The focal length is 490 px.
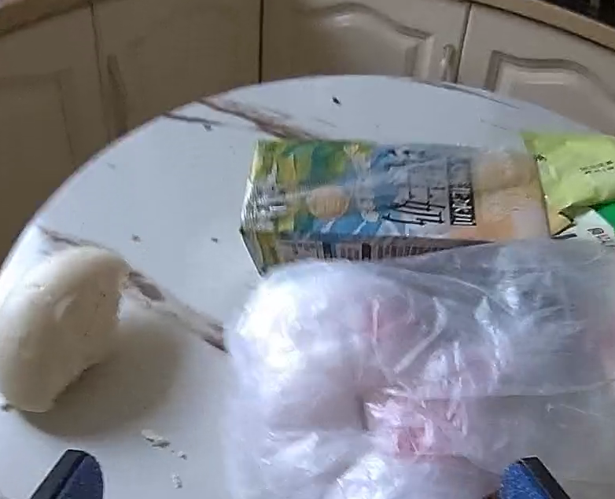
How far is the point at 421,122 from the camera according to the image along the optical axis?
0.476m

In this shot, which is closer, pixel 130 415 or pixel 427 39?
pixel 130 415

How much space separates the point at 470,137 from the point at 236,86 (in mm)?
529

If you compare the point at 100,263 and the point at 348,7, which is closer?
the point at 100,263

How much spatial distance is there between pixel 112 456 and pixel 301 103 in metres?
0.401

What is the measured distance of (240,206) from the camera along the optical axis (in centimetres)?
33.4

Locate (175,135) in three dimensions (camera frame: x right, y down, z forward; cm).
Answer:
(-11.7, -10.5, 42.2)

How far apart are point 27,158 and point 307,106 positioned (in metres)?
0.335

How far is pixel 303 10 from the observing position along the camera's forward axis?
78.6 cm

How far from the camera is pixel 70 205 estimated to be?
33.3 centimetres

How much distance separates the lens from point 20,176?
0.509m

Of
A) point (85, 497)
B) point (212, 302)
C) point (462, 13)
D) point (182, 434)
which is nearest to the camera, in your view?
point (85, 497)

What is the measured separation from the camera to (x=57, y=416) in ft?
0.647

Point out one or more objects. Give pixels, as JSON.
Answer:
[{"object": "crumpled clear plastic bag", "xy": [417, 401]}, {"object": "juice carton", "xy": [378, 205]}]

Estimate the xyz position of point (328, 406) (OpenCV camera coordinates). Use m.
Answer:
(0.007, 0.051, 0.152)

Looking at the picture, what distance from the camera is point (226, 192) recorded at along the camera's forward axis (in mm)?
347

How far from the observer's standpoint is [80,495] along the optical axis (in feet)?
0.307

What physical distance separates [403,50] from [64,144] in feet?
1.773
